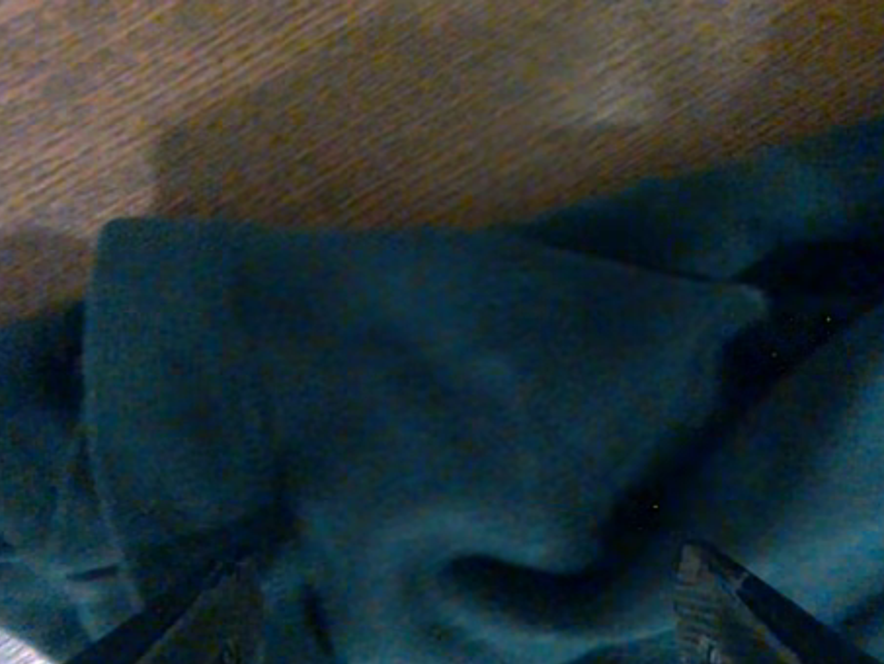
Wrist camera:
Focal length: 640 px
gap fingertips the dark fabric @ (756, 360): 6.8 cm
